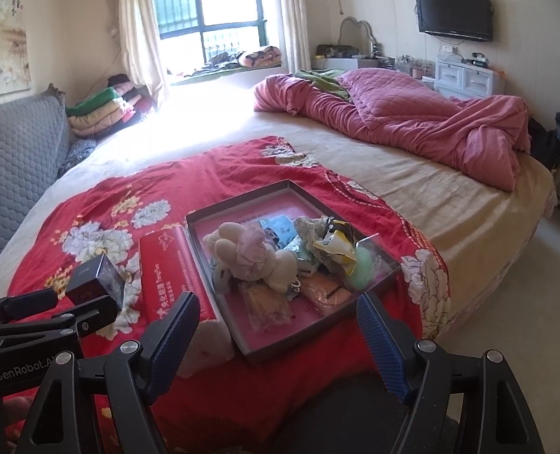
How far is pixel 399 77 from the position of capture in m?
0.89

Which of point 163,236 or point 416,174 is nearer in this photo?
point 163,236

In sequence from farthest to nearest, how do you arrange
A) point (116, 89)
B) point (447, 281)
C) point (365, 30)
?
point (365, 30), point (116, 89), point (447, 281)

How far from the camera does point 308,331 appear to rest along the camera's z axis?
25.6 cm

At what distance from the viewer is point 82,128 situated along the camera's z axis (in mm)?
1405

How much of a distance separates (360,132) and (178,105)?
2484 mm

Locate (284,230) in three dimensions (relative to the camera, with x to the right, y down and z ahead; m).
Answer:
(0.007, 0.006, 0.432)

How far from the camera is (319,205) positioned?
1.463 feet

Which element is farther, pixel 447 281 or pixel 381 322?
pixel 447 281

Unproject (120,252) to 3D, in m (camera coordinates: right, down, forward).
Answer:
(-0.317, 0.051, 0.430)

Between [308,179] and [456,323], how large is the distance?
0.44m

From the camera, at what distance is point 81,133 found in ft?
4.63

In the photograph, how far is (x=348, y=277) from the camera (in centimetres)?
29.3

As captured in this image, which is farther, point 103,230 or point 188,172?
point 188,172

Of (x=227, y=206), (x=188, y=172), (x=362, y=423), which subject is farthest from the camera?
(x=188, y=172)

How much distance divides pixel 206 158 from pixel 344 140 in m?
0.45

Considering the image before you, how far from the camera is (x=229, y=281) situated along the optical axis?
0.31m

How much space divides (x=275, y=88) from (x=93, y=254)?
3.398 ft

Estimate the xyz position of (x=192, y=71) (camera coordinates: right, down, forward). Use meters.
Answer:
(-1.127, -2.008, 2.702)

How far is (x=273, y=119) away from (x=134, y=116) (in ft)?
4.41

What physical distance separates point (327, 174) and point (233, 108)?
1109 mm

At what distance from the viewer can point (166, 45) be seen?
8.402ft

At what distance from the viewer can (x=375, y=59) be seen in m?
2.23
